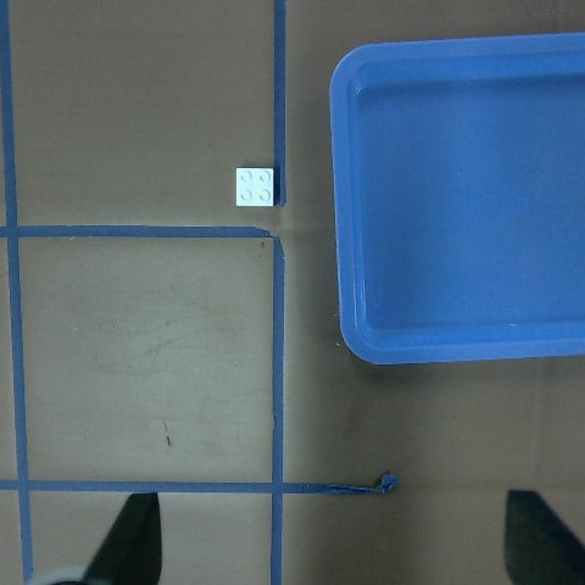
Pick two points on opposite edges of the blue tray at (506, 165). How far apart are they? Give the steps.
Physical size ≈ 26.6 cm
Edges: (503, 38), (517, 356)
Apparent size = √((517 - 503)² + (356 - 38)²) = 318 px
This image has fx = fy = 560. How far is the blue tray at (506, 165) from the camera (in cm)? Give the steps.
Distance from the camera = focal length · physical size / apparent size = 560 · 26.6 / 318 = 46.8 cm
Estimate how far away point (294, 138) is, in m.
0.502
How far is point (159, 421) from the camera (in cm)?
53.1
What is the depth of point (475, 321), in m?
0.514
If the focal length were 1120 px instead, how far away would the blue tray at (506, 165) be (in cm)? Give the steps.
Distance from the camera = focal length · physical size / apparent size = 1120 · 26.6 / 318 = 93.7 cm
